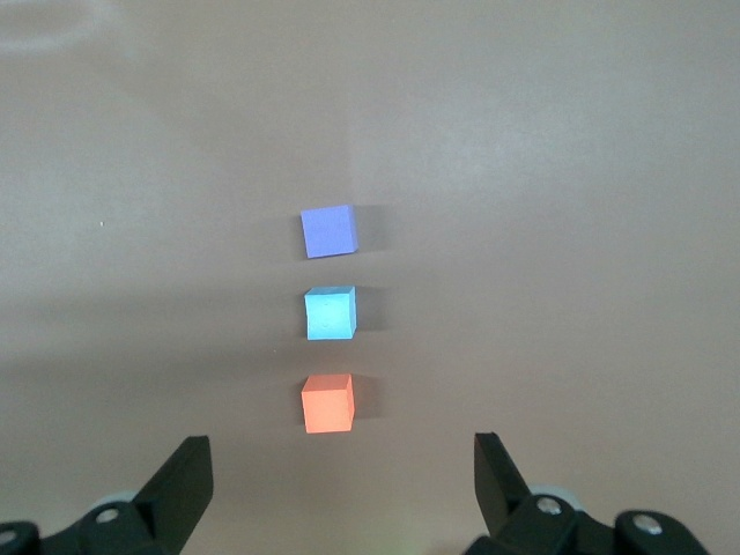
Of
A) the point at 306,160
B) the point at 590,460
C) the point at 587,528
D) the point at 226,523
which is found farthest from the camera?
the point at 226,523

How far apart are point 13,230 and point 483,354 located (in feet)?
2.354

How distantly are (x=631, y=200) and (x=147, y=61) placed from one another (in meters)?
0.680

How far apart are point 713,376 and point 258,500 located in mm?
698

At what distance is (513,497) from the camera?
114 mm

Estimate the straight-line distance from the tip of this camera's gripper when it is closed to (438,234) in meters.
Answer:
0.479

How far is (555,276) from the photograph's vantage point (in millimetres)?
613

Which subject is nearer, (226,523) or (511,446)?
(511,446)

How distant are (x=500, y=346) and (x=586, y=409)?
158mm

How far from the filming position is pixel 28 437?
71.8 cm

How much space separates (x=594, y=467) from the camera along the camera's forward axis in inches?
25.80

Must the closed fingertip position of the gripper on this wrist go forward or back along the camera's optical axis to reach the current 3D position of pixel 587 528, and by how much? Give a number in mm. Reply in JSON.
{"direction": "back", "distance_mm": 61}

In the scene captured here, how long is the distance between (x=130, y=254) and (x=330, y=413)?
1.222ft

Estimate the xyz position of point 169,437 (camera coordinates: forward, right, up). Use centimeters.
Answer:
(69.8, -32.0, -24.9)

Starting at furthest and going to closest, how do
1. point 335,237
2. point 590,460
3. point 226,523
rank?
point 226,523 → point 590,460 → point 335,237

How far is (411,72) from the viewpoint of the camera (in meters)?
0.583

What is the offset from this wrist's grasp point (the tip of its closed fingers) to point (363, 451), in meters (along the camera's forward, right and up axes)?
(0.515, -0.003, -0.202)

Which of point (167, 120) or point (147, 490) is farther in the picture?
point (167, 120)

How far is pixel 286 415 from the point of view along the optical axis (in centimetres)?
67.8

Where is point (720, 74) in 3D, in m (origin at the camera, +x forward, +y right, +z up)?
(0.556, 0.436, 0.257)

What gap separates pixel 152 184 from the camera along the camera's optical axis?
0.633 meters

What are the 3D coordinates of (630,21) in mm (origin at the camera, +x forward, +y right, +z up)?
(553, 322, 322)

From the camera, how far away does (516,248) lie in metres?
0.611

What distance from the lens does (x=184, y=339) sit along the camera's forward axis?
0.669 meters

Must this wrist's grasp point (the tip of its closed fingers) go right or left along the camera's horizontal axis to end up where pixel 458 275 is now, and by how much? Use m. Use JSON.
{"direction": "right", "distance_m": 0.130}

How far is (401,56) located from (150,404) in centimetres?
62.8

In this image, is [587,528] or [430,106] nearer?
[587,528]
